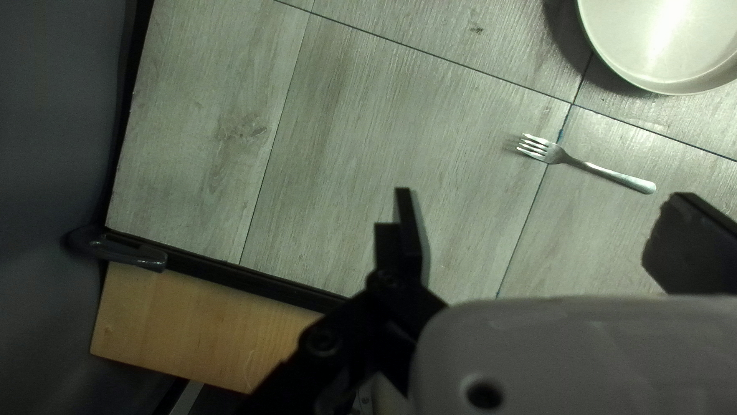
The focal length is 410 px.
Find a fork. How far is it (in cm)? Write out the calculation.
Pixel: (602, 169)
Endpoints: (519, 141), (652, 193)
Size in the image = √((652 − 519)² + (193 − 141)²) = 143 px
Actual size ≈ 17.3 cm
Depth = focal length × actual size ÷ size in the image = 410 × 17.3 ÷ 143 = 49.6 cm
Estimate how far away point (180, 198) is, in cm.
46.7
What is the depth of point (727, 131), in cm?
47.9
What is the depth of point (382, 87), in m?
0.454
